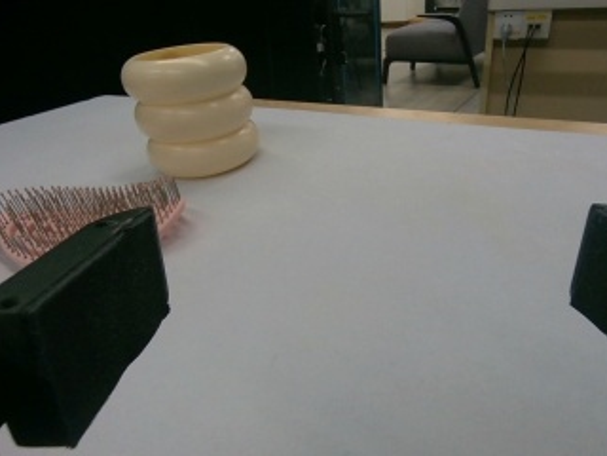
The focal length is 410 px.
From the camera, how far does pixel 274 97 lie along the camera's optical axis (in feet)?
5.27

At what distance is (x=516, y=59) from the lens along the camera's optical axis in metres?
1.34

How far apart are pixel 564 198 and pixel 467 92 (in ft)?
10.43

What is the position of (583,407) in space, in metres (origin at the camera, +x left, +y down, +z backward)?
(-0.102, 0.065, -0.141)

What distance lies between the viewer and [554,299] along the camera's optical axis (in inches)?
7.39

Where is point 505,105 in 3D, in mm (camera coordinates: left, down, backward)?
(-731, -444, -1429)

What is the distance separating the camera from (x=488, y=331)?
0.18 m

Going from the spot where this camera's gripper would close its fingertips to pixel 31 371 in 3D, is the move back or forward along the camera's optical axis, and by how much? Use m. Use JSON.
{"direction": "back", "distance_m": 0.050}

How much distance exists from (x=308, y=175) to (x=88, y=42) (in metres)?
1.24

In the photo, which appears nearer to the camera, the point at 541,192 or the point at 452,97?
the point at 541,192

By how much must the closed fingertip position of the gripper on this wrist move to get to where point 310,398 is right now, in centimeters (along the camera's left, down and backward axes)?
(1.6, 6.1, -5.4)

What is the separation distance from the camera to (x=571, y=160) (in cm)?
31.3

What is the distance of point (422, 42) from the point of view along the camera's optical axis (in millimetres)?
3195

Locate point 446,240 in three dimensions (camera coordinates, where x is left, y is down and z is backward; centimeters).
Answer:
(-8.7, 0.7, -24.5)

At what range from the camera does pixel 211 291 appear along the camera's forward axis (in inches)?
9.22

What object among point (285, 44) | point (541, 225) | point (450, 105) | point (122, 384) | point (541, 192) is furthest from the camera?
point (450, 105)

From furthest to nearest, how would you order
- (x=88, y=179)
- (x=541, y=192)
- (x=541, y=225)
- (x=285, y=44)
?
(x=285, y=44)
(x=88, y=179)
(x=541, y=192)
(x=541, y=225)

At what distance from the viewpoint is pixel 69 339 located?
0.215ft

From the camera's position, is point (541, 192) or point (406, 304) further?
point (541, 192)

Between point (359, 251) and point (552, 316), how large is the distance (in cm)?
10.9

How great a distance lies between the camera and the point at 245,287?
0.765 feet

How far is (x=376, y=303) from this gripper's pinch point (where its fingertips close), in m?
0.10

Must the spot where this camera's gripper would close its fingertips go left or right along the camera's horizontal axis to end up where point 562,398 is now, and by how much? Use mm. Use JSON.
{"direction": "right", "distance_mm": 78}

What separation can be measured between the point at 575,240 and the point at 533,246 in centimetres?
2.4

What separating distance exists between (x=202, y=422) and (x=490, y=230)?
190 mm

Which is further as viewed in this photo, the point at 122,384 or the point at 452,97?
the point at 452,97

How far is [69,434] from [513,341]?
6.54 inches
